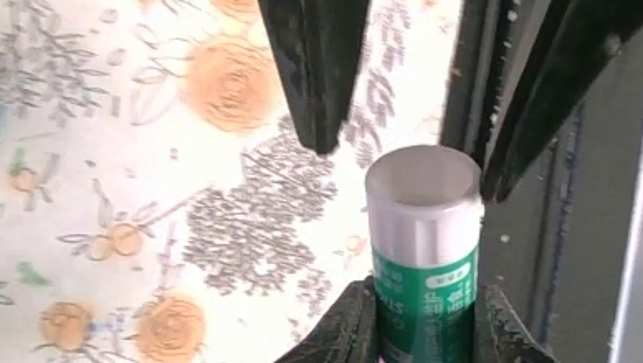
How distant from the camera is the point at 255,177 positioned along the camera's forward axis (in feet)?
1.043

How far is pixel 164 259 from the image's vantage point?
0.992ft

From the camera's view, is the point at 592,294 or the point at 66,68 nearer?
the point at 66,68

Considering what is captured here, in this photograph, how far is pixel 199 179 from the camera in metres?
0.308

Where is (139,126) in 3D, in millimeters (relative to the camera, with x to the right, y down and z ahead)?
(-70, -22, 297)

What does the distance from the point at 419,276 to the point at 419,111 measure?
242mm

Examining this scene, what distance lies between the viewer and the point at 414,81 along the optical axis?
0.352 meters

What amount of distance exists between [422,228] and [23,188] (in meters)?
0.208

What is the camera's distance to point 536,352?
3.82 inches

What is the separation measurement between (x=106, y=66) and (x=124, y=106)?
0.64 inches

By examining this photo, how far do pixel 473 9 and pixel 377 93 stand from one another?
0.074 m

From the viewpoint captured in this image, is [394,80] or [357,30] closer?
[357,30]

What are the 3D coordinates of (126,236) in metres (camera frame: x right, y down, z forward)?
(-0.075, 0.022, 0.296)

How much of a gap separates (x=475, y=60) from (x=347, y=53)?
0.889 ft

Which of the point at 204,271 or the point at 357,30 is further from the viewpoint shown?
the point at 204,271

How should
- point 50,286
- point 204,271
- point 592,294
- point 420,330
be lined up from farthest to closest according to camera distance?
point 592,294
point 204,271
point 50,286
point 420,330

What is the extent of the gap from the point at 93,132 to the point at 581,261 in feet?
0.888

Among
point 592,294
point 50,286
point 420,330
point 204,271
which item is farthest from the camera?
point 592,294

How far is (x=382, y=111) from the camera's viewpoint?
34.4 centimetres

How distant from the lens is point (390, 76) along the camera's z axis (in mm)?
346

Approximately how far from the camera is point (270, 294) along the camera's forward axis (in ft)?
1.057

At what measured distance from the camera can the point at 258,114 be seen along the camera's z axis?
0.318 m

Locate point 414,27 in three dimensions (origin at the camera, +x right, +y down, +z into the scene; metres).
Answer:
(0.046, -0.076, 0.351)
